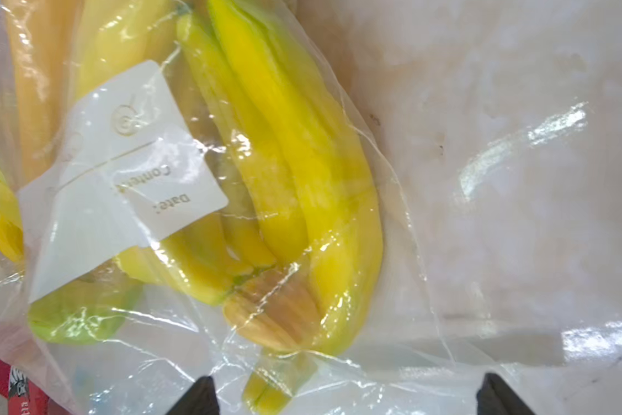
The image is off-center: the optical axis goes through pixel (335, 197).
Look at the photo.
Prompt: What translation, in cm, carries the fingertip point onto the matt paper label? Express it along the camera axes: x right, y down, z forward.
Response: (-7.9, -5.1, 4.0)

